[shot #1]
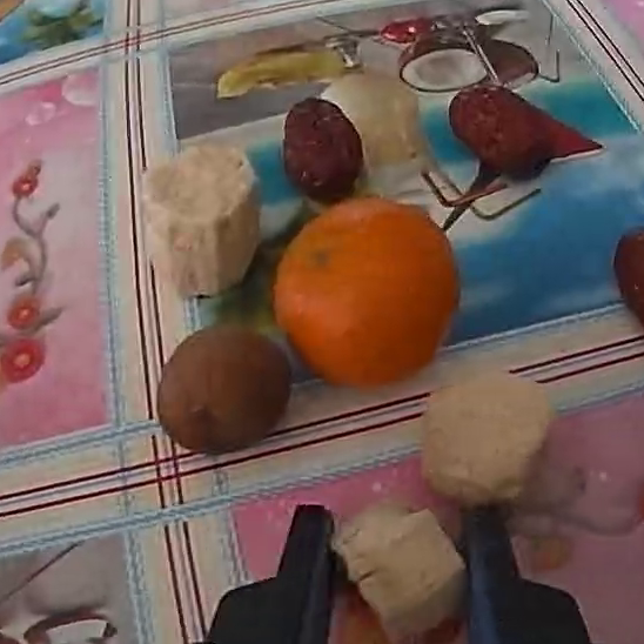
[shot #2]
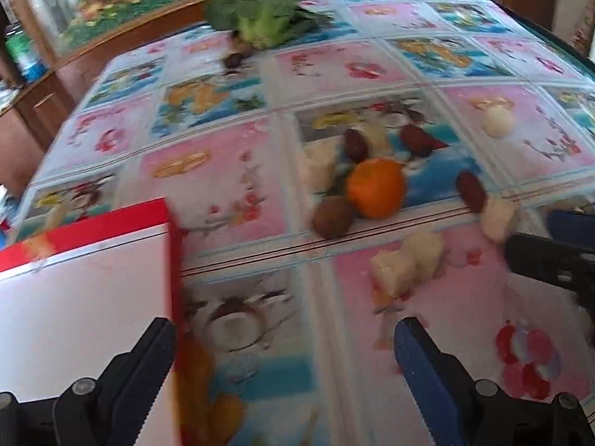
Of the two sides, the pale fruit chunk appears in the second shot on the right.
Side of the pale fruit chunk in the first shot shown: right.
